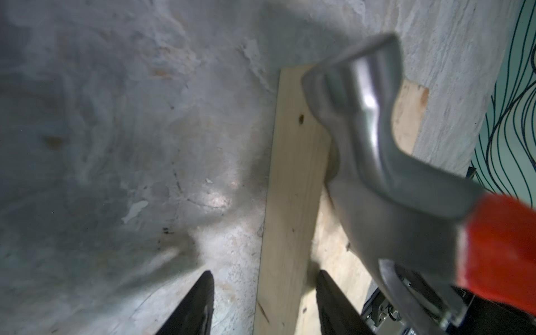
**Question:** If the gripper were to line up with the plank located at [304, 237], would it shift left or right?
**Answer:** right

